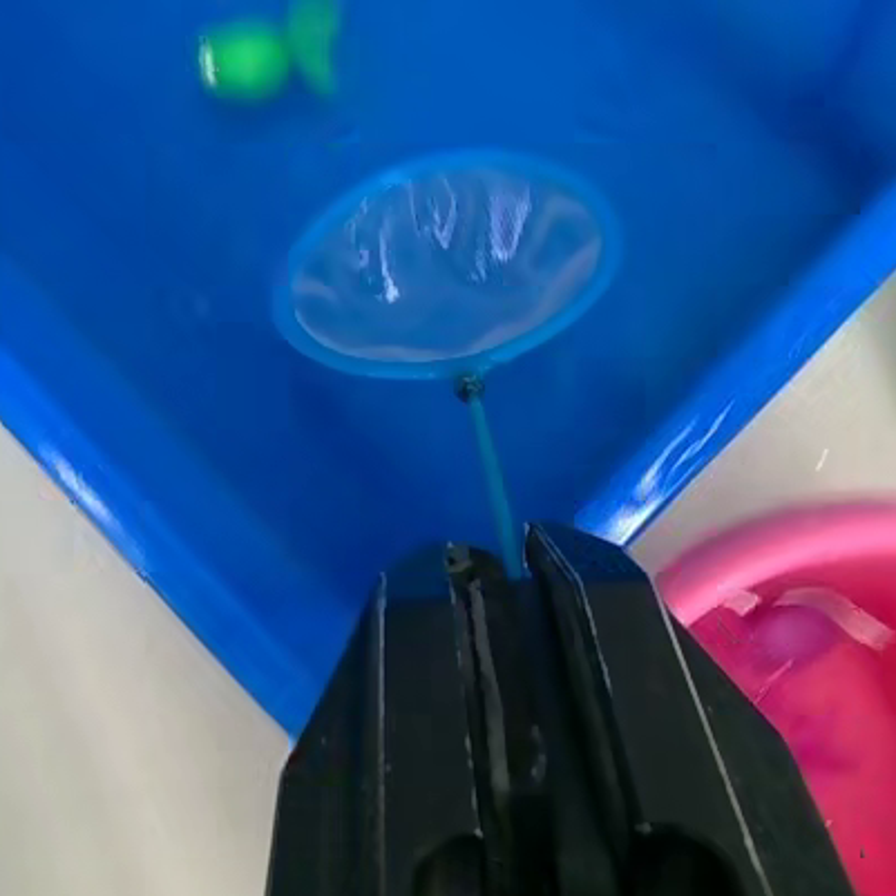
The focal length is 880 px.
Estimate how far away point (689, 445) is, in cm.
15.0
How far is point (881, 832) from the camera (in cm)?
18.8
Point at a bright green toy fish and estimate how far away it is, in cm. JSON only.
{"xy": [249, 56], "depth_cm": 22.5}
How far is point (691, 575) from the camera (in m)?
0.149
